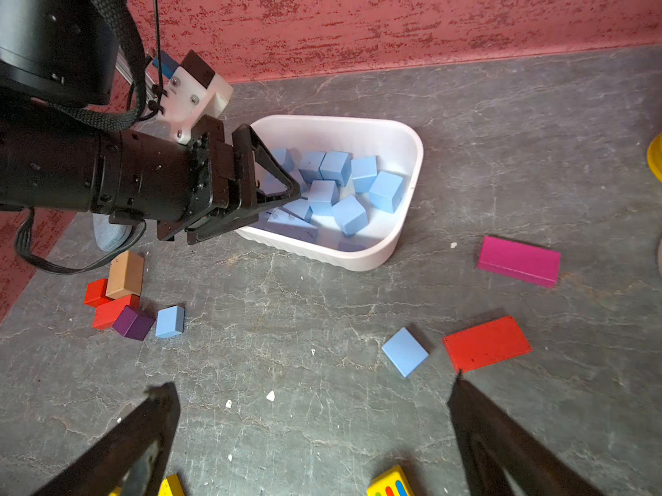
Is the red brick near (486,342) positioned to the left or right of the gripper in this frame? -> right
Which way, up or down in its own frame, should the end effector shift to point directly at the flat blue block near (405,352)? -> down
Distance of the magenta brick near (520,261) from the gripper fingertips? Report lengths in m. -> 0.254 metres
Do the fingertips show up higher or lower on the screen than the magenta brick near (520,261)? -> lower
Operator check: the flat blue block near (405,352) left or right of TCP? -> right
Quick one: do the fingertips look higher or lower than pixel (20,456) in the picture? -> higher
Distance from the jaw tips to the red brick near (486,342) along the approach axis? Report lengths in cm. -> 11.5 centimetres
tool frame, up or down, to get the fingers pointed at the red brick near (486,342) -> down
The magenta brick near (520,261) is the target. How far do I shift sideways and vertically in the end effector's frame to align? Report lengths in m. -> 0.191 metres right and 0.041 metres down
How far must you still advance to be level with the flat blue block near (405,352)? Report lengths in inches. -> 4.8 inches
